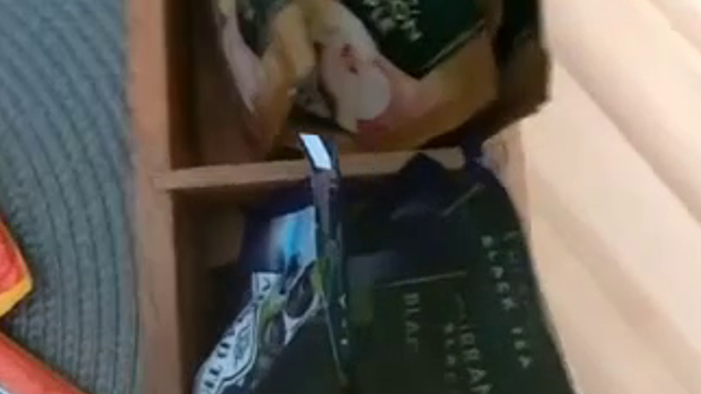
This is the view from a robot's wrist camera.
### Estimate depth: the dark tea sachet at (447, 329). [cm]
11.6 centimeters.

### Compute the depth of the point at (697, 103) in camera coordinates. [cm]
19.1 centimeters.

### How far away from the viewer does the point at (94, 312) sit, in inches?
7.1 inches.

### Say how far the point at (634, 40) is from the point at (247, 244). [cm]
11.7 centimeters.

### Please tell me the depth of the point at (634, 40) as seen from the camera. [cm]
19.4 centimeters.

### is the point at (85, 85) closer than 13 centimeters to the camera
No.

